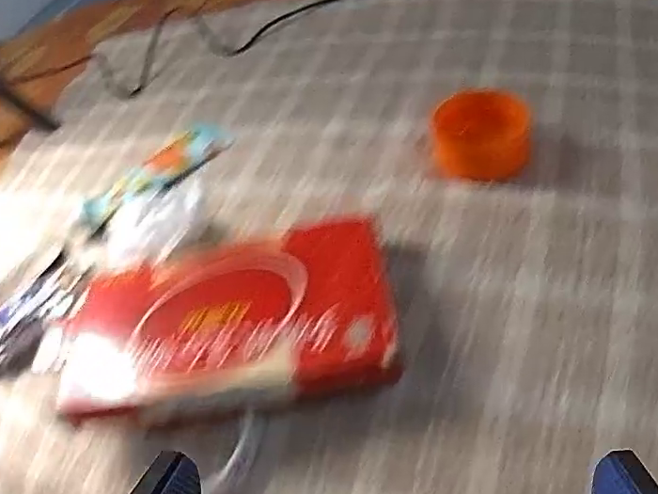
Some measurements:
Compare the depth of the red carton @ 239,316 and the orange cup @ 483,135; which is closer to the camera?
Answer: red carton
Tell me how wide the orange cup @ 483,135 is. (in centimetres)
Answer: 4.8
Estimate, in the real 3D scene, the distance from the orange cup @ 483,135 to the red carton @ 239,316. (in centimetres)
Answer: 14.7
